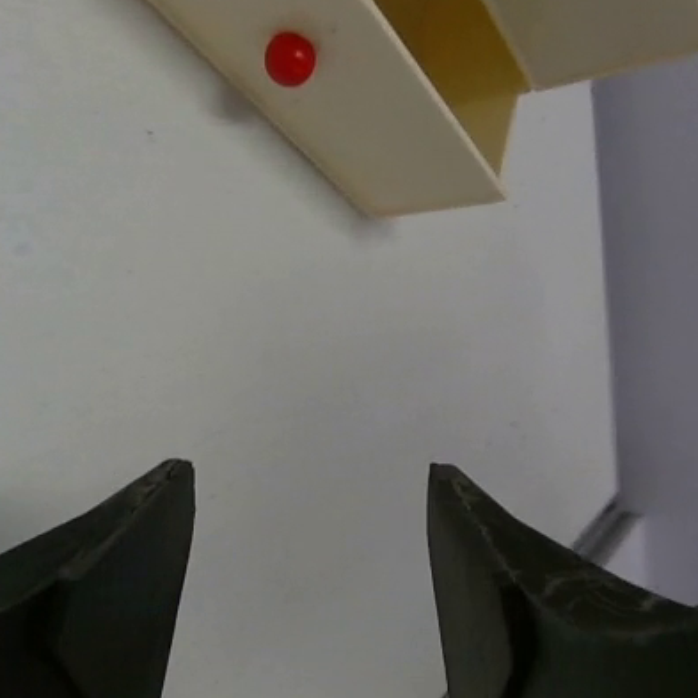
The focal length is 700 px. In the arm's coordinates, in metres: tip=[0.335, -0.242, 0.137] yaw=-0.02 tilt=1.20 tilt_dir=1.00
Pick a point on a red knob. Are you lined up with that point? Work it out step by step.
Red knob: pixel (293, 55)
Where the gripper would land if lowered vertically: (12, 457)
Offset right in the picture ≈ 0.069 m
Offset up in the picture ≈ 0.142 m
Picture right, in the arm's axes = (cos(yaw), sin(yaw)) = (cos(-0.02), sin(-0.02)) = (1.000, -0.020)
Picture up, in the arm's axes = (-sin(yaw), cos(yaw)) = (0.020, 1.000)
Move = offset right × picture right + offset up × picture up = 0.069 × (1.000, -0.020) + 0.142 × (0.020, 1.000) = (0.072, 0.141) m
New position = tip + move = (0.335, -0.242) + (0.072, 0.141) = (0.407, -0.101) m
Distance to move = √(0.072² + 0.141²) = 0.158 m
Lined up (within 0.02 m)? 0.158 ≥ 0.02, so no
